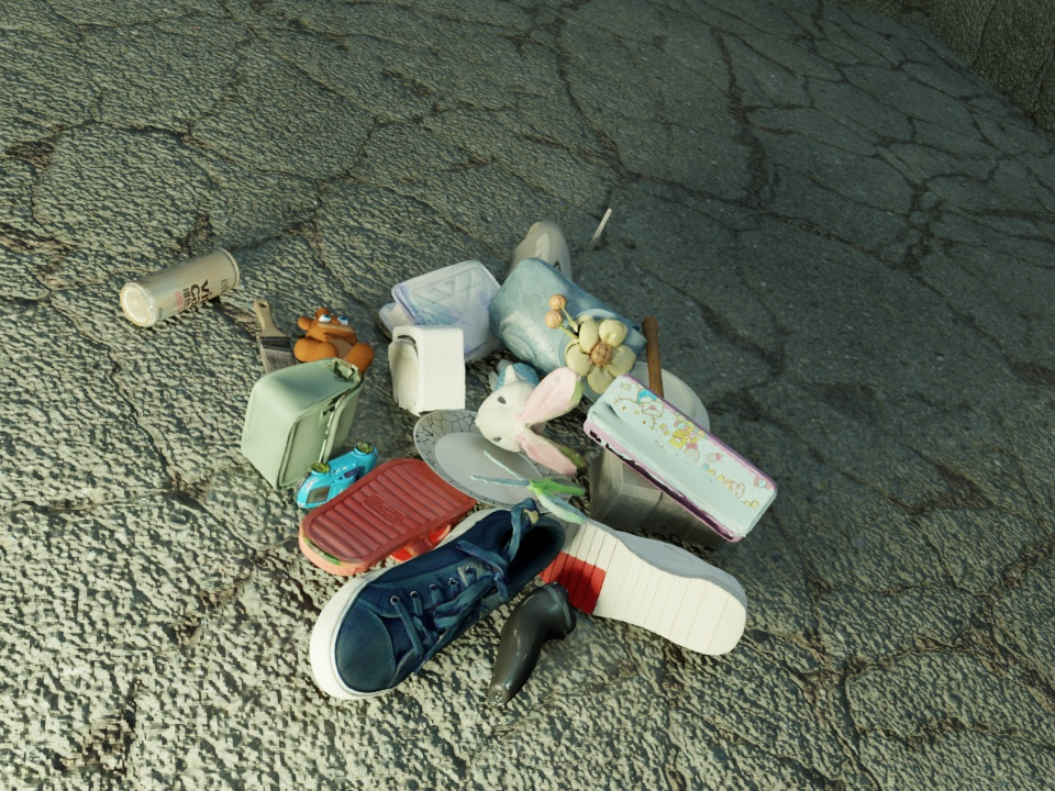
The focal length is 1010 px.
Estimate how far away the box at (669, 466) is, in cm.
109.0
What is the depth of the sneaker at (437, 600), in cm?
90.9
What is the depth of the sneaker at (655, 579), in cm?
106.2
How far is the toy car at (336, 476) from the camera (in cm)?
103.8
